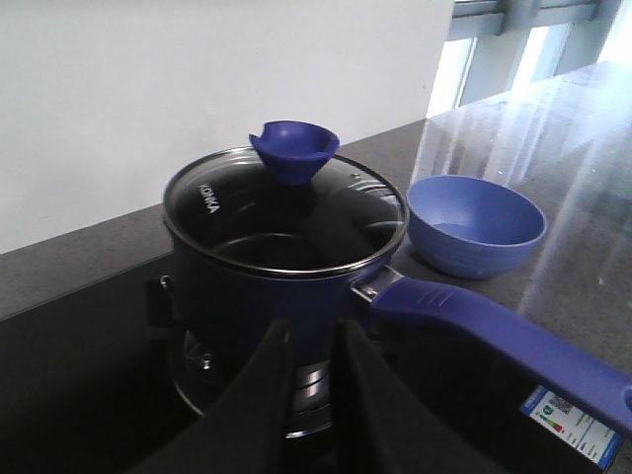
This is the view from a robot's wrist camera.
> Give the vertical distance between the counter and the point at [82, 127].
111 mm
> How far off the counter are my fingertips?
230 mm
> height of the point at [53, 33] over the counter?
199 mm
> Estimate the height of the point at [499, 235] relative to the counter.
17 mm
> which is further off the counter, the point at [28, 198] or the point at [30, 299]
the point at [28, 198]
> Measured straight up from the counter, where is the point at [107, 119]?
113 mm
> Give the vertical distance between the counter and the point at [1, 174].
83 mm
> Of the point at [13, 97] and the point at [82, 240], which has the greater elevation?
the point at [13, 97]
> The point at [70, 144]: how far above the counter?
96 mm
